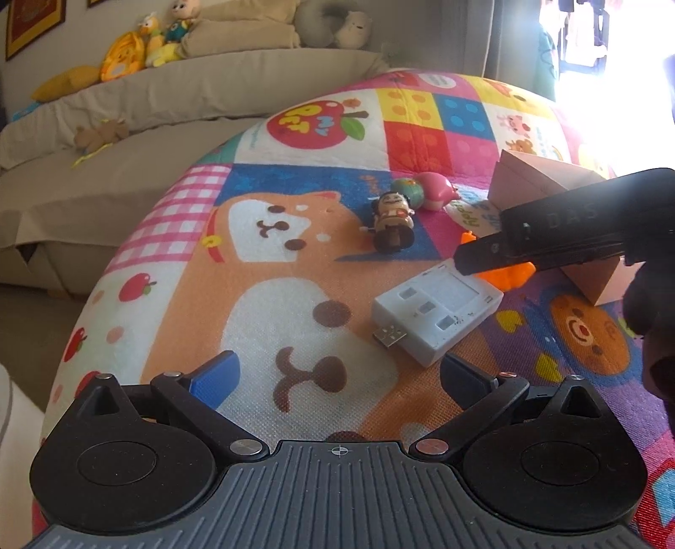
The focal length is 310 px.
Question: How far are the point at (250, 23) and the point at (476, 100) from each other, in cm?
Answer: 98.1

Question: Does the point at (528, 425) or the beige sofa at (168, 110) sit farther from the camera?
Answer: beige sofa at (168, 110)

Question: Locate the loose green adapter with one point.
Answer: not in the image

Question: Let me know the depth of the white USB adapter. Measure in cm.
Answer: 17.1

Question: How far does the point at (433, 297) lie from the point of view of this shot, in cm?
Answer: 17.9

